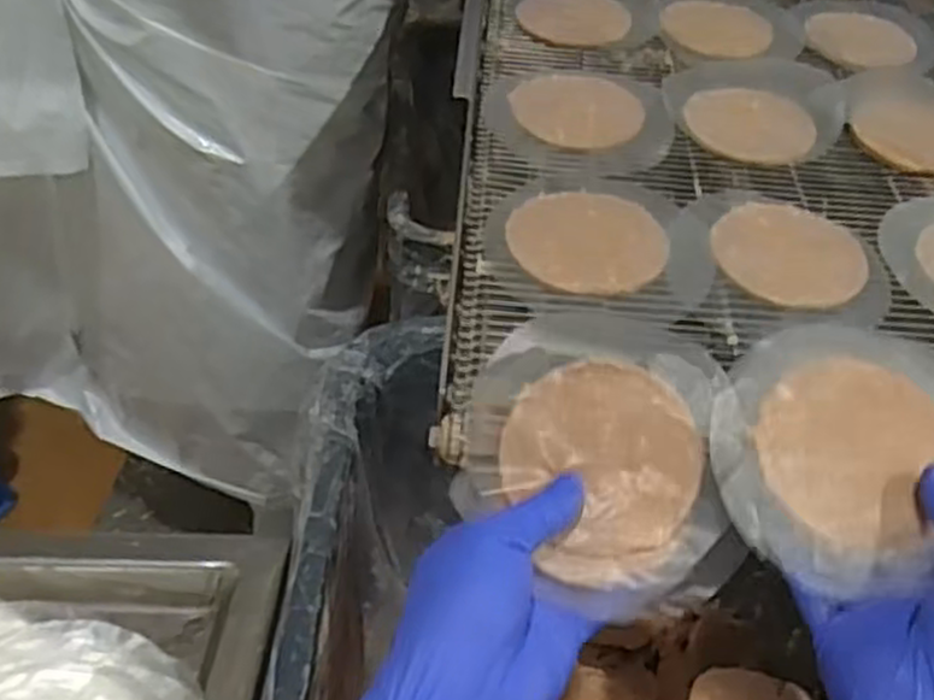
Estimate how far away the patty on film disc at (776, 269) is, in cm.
49.1
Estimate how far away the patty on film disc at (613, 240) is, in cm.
48.6
